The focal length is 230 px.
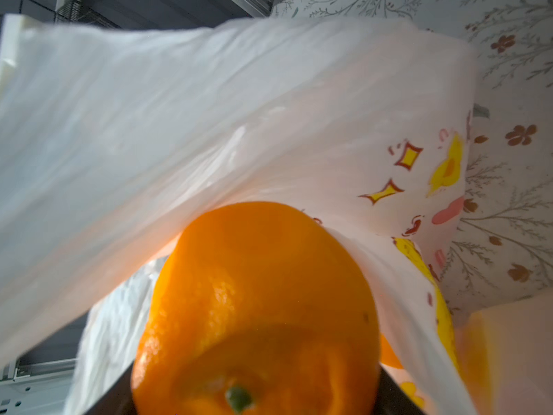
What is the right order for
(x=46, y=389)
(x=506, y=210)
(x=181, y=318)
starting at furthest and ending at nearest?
(x=46, y=389) → (x=506, y=210) → (x=181, y=318)

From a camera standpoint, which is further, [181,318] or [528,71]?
[528,71]

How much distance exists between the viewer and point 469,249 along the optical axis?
0.211m

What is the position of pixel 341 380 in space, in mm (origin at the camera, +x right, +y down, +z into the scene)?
(16, 39, 59)

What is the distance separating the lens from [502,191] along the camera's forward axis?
201 mm

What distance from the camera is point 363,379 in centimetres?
6.0

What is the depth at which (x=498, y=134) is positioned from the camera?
0.209 metres

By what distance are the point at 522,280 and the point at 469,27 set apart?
21.6cm

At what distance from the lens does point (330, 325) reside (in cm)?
6.1

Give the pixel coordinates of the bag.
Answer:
(152,144)

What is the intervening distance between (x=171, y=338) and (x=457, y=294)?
24.1cm

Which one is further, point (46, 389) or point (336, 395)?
point (46, 389)

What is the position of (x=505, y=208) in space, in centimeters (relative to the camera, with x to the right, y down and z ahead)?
(17.9, 0.0, 19.8)

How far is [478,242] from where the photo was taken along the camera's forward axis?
207mm

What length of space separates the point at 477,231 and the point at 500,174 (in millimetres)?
46

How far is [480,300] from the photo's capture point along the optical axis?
201 mm

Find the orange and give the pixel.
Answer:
(260, 305)

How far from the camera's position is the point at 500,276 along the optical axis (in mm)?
195

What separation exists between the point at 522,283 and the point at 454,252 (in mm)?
42
